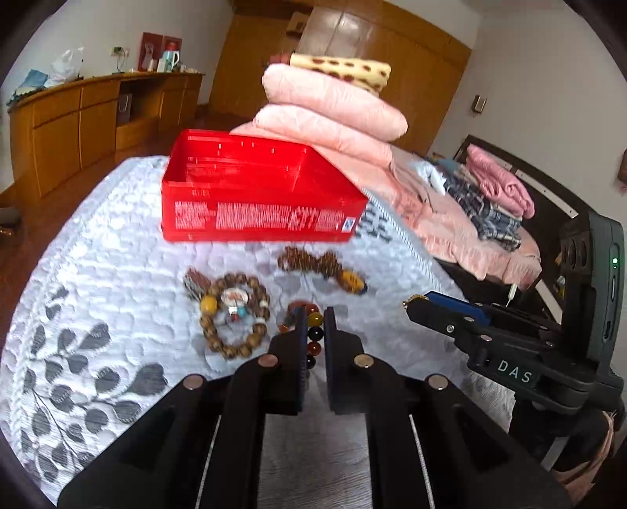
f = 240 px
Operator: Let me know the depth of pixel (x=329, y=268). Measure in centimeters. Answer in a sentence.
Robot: From the viewpoint of this photo, pixel (x=329, y=268) is 26.9 cm away.
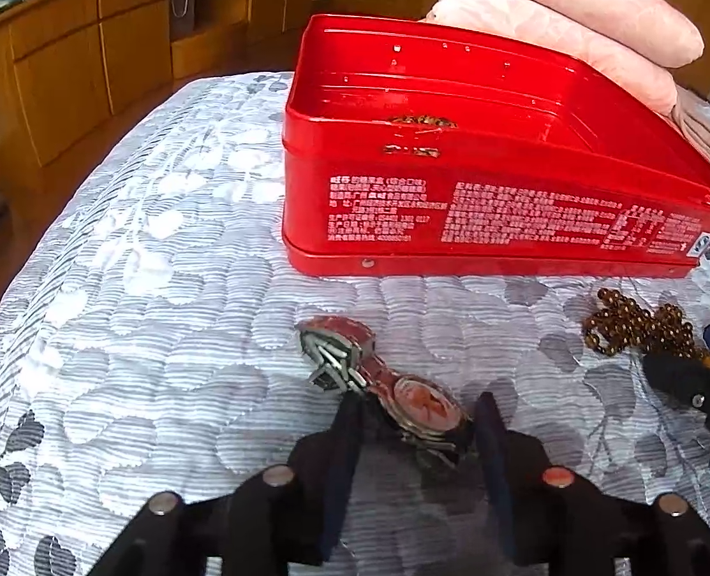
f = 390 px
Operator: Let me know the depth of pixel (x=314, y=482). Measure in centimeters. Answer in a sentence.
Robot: From the viewpoint of this photo, pixel (x=314, y=482) is 7.5 cm away.
